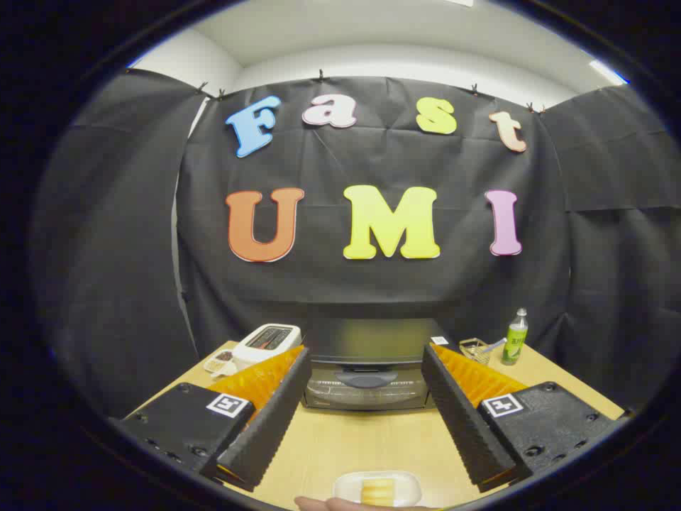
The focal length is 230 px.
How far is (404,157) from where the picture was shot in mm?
842

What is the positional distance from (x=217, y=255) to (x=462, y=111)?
1369 mm

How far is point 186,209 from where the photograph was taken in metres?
0.806

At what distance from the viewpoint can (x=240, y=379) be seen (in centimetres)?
9.4

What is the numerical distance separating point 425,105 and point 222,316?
142.5 centimetres

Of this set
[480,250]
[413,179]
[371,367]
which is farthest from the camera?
[413,179]

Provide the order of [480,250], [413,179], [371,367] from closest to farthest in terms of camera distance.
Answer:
[371,367]
[480,250]
[413,179]

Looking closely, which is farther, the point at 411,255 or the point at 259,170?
the point at 259,170

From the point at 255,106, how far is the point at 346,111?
471 mm

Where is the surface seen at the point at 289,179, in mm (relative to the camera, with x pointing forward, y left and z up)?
(851, 207, 341)

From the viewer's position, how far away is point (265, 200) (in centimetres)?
84.4

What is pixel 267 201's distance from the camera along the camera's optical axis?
2.765 ft

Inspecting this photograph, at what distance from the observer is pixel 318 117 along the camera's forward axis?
864 millimetres

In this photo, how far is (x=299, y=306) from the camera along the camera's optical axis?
0.787 m

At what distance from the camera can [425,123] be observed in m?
0.840

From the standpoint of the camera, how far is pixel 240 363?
412 millimetres

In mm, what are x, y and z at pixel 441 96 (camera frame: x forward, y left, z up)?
(843, -481, 965)

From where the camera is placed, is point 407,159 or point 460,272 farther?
point 407,159

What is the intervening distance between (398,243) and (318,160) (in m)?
0.485

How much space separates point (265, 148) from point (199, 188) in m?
0.340

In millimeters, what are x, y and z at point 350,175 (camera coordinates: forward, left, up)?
(845, -30, 352)

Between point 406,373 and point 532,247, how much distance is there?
0.844 meters

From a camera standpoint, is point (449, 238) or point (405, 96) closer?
point (449, 238)
